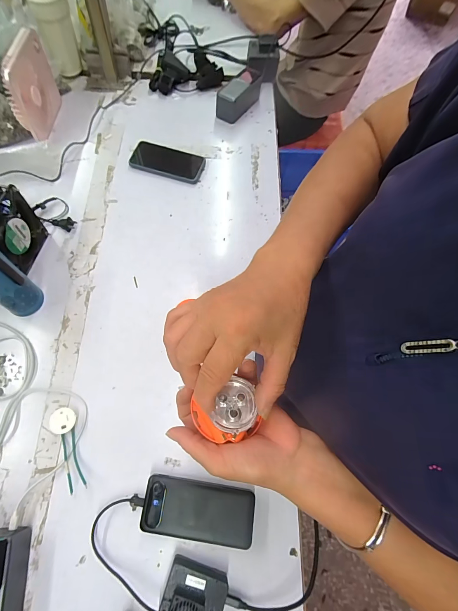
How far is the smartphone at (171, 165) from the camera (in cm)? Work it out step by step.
Edges: (132, 153), (202, 172)
Actual size across the view ≈ 16.1 cm
Size in the image = √((202 - 132)² + (172 - 153)²) = 73 px
Focal length ≈ 280 px
Distance from the camera = focal length · actual size / size in the image = 280 · 16.1 / 73 = 61.8 cm
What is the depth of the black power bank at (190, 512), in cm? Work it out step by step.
Edges: (143, 502), (253, 522)
Actual size across the view ≈ 16.3 cm
Size in the image = √((253 - 143)² + (522 - 502)²) = 112 px
Distance from the camera = focal length · actual size / size in the image = 280 · 16.3 / 112 = 40.8 cm
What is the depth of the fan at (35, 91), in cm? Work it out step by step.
Edges: (14, 38), (48, 137)
Actual size across the view ≈ 22.2 cm
Size in the image = √((48 - 14)² + (137 - 38)²) = 105 px
Distance from the camera = focal length · actual size / size in the image = 280 · 22.2 / 105 = 59.2 cm
